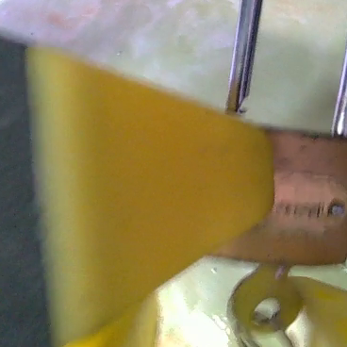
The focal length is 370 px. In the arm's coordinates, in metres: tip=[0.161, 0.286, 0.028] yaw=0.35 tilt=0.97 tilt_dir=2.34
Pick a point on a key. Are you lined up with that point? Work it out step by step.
Key: at (266, 311)
Where the gripper would land if lowered vertically: (222, 296)
Offset right in the image ≈ 0.013 m
Offset up in the image ≈ -0.004 m
Image right, in the arm's axes = (cos(yaw), sin(yaw)) = (cos(0.35), sin(0.35)) = (0.939, 0.343)
Image up, in the arm's axes = (-sin(yaw), cos(yaw)) = (-0.343, 0.939)
Move = offset right × image right + offset up × image up = 0.013 × (0.939, 0.343) + (-0.004) × (-0.343, 0.939) = (0.014, 0.001) m
Goal = tip + move = (0.161, 0.286) + (0.014, 0.001) = (0.175, 0.287) m
Distance to move = √(0.014² + 0.001²) = 0.014 m
Lined up (within 0.02 m)? 0.014 < 0.02, so yes
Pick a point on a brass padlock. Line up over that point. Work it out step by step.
Brass padlock: at (312, 195)
Where the gripper would land if lowered vertically: (222, 296)
Offset right in the image ≈ 0.032 m
Offset up in the image ≈ 0.016 m
Image right, in the arm's axes = (cos(yaw), sin(yaw)) = (cos(0.35), sin(0.35)) = (0.939, 0.343)
Image up, in the arm's axes = (-sin(yaw), cos(yaw)) = (-0.343, 0.939)
Move = offset right × image right + offset up × image up = 0.032 × (0.939, 0.343) + 0.016 × (-0.343, 0.939) = (0.025, 0.026) m
Goal = tip + move = (0.161, 0.286) + (0.025, 0.026) = (0.186, 0.312) m
Distance to move = √(0.025² + 0.026²) = 0.036 m
Lined up before moving (within 0.02 m)? 0.036 ≥ 0.02, so no
